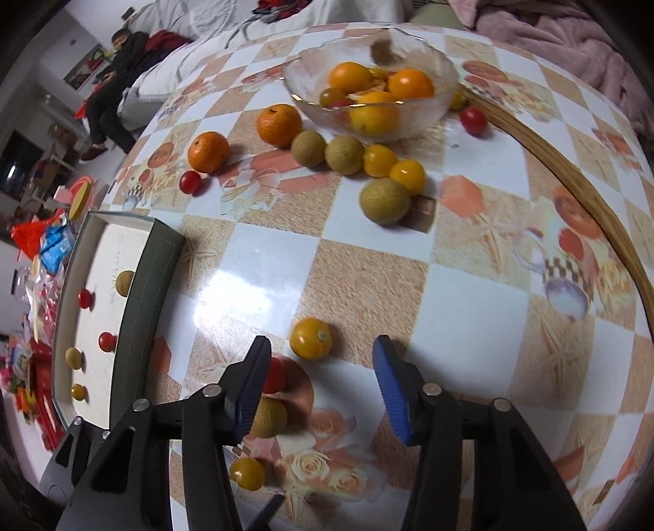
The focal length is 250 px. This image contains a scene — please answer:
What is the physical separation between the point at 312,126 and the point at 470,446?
0.249m

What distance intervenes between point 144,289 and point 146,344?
0.155 feet

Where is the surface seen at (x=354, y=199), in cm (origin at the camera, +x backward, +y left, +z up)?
(-15.2, -2.1, 5.0)

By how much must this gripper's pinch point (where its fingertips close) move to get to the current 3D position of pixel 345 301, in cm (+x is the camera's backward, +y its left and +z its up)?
(-0.9, -1.2, 2.4)

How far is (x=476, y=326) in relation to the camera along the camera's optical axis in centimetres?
11.4

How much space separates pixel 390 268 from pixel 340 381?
0.067 meters

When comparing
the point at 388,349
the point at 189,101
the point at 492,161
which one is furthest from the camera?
the point at 189,101

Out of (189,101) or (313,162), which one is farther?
(189,101)

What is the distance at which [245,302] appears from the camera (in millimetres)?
154

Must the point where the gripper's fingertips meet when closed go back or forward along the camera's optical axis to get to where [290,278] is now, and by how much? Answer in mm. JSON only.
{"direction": "forward", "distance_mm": 21}

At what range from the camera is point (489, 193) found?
0.128m

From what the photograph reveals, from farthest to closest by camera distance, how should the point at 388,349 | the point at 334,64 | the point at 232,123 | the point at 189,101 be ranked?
the point at 189,101, the point at 232,123, the point at 334,64, the point at 388,349

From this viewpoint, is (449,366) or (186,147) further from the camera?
(186,147)

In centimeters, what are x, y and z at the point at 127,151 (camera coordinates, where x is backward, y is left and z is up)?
(-130.2, 147.6, 97.3)

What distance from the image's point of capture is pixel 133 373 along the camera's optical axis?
15.0 cm

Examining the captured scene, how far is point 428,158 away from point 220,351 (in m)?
0.189

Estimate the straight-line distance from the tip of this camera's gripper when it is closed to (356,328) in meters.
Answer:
0.021

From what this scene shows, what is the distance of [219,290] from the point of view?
162mm

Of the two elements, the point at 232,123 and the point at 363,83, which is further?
the point at 232,123

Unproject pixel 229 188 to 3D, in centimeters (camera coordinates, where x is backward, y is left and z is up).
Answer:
(-18.5, 7.4, 7.3)

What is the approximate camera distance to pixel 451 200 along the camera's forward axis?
135mm

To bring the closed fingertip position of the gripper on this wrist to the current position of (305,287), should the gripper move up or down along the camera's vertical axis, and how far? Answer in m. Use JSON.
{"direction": "up", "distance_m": 0.032}

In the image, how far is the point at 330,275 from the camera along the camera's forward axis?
144mm

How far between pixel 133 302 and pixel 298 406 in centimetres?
13.7

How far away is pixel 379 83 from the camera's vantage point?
142mm

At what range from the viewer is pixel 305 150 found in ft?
0.494

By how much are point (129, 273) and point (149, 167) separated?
0.166 m
